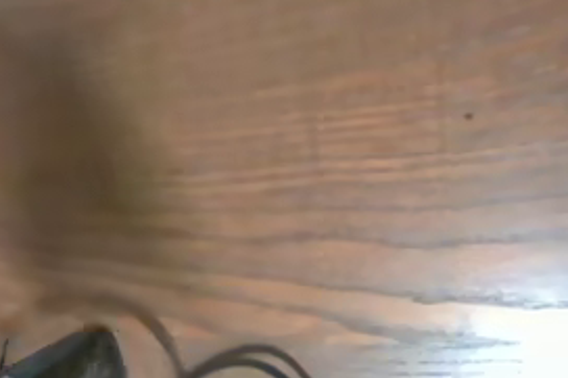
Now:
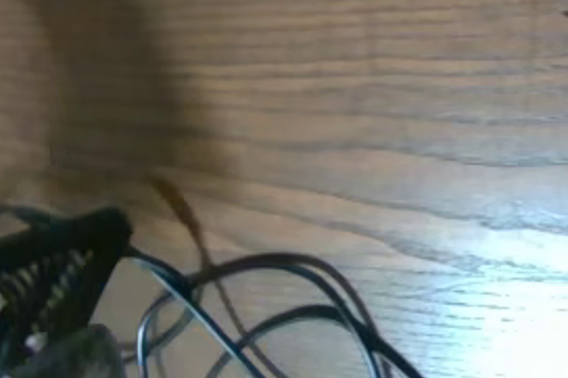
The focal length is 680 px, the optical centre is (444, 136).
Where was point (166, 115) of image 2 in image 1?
[145, 220]
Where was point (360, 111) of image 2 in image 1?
[307, 207]
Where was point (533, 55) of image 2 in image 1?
[444, 151]
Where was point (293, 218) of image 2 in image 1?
[256, 304]
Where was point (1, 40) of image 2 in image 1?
[3, 162]
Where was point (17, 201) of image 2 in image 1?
[16, 305]
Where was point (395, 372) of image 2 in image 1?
out of view
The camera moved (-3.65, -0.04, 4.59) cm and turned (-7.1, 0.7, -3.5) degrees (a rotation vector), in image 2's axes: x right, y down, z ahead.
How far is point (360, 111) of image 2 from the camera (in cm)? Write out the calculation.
Same point in image 1: (307, 207)
Lens distortion: small
With the camera's turn undone = (307, 207) rotated by (7.1, -0.7, 3.5) degrees = (297, 114)
Parallax in x = 297 - 360 = -63 px
Pixels from centre = 297 - 444 = -147 px
Depth = (focal length * move right - pixels from centre * move ahead) / parallax = (680 * (-3.65) - (-147) * 4.59) / (-63) = (-2482 - (-674.73)) / (-63) = -1807.27 / (-63) = 28.7 cm
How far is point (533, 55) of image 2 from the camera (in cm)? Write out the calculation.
Same point in image 1: (444, 151)
Lens distortion: small
With the camera's turn undone = (444, 151) rotated by (7.1, -0.7, 3.5) degrees = (437, 66)
Parallax in x = 437 - 533 = -96 px
Pixels from centre = 437 - 444 = -7 px
Depth = (focal length * move right - pixels from centre * move ahead) / parallax = (680 * (-3.65) - (-7) * 4.59) / (-96) = (-2482 - (-32.13)) / (-96) = -2449.87 / (-96) = 25.5 cm
